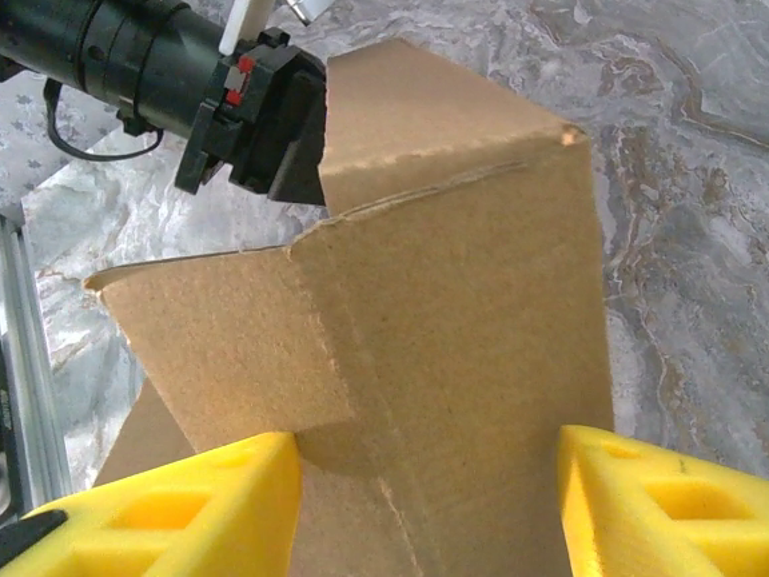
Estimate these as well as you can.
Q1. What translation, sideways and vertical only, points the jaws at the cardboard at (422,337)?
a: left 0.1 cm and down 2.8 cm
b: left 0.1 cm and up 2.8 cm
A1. b

